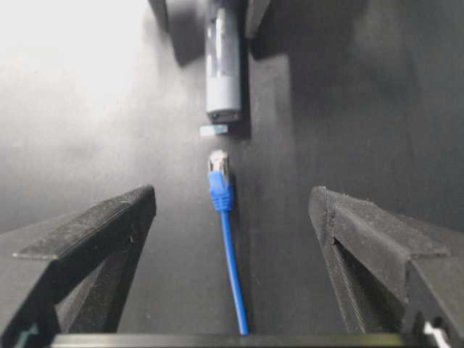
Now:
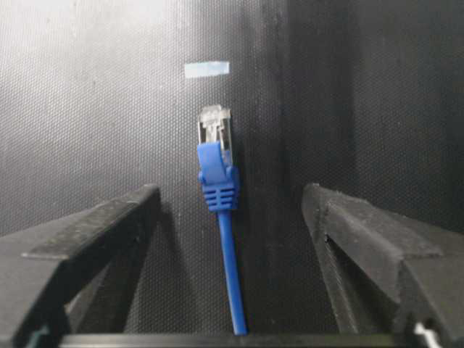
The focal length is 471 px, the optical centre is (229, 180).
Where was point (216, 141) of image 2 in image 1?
[219, 170]
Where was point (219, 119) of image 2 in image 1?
[220, 158]
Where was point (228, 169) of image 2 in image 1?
[226, 186]
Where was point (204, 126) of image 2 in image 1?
[212, 162]
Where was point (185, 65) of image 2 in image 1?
[201, 127]
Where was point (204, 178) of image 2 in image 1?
[212, 191]
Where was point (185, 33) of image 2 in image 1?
[200, 108]
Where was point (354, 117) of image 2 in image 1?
[300, 156]
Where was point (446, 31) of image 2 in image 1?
[355, 104]
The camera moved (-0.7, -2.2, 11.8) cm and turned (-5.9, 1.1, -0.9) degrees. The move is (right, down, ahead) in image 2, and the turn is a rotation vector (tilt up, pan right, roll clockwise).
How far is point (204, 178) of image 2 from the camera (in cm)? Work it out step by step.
Same point in image 1: (212, 191)
Lens distortion: small
With the camera's turn undone = (212, 191) rotated by (5.9, -1.1, 0.9) degrees = (203, 142)
Disparity in y = 142 − 178 = -36 px
Pixels from centre = 142 − 180 = -38 px
Depth = (focal length × move down − pixels from centre × move ahead) ÷ disparity = (471 × (-2.2) − (-38) × 11.8) ÷ (-36) = (-1036.2 − (-448.4)) ÷ (-36) = -587.8 ÷ (-36) = 16.3 cm
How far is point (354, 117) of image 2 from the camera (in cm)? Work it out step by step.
Same point in image 1: (300, 156)
Lens distortion: small
With the camera's turn undone = (300, 156) rotated by (5.9, -1.1, 0.9) degrees = (292, 108)
Disparity in x = 292 − 354 = -62 px
Pixels from centre = 292 − 229 = 63 px
Depth = (focal length × move right − pixels from centre × move ahead) ÷ disparity = (471 × (-0.7) − 63 × 11.8) ÷ (-62) = (-329.7 − 743.4) ÷ (-62) = -1073.1 ÷ (-62) = 17.3 cm
